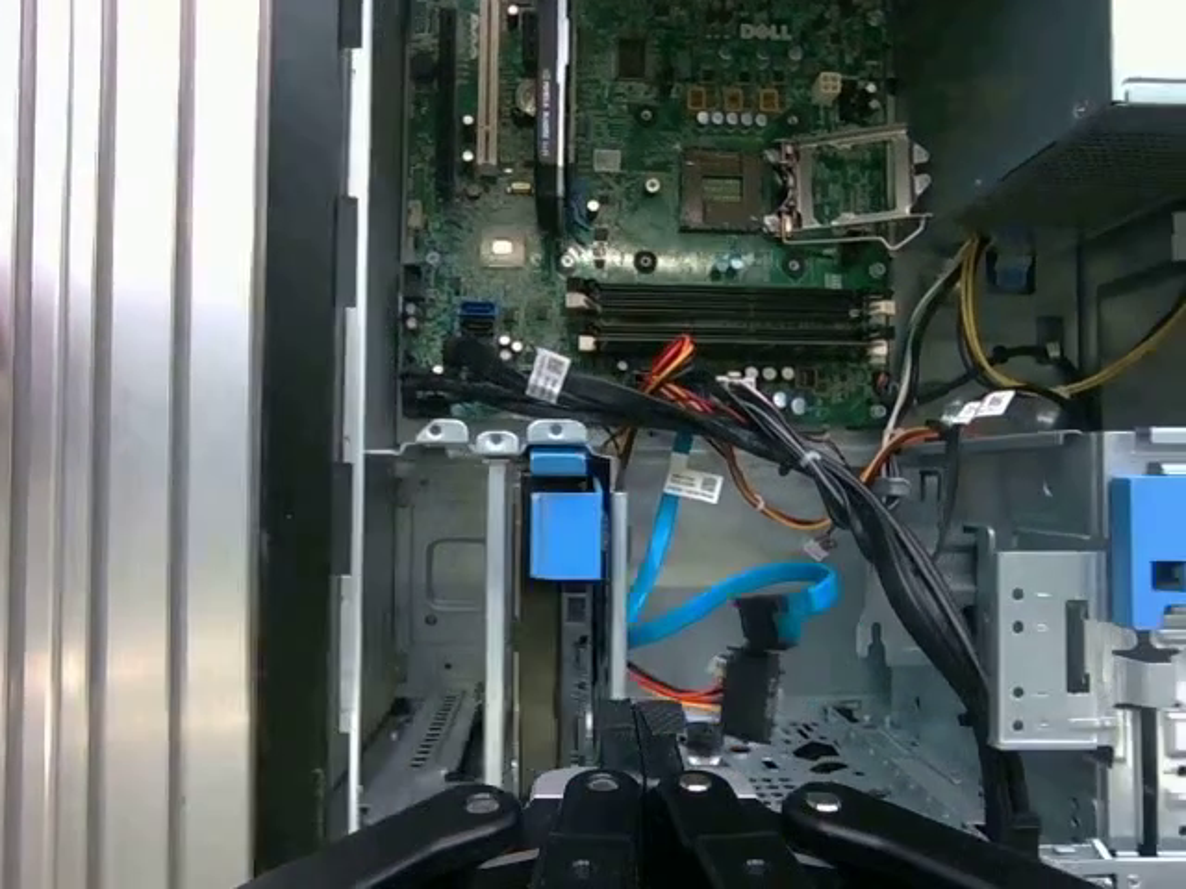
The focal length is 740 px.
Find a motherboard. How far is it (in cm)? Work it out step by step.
Location: (640, 175)
Edge pixels: (409, 197), (909, 215)
Size in pixels = sqrt((909 - 409)^2 + (215 - 197)^2) = 500 px
Physical size: about 24.5 cm
Distance = focal length * physical size / size in pixels = 740 * 24.5 / 500 = 36.3 cm
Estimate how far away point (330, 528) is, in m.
0.207
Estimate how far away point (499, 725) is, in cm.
22.5
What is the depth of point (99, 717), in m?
0.372
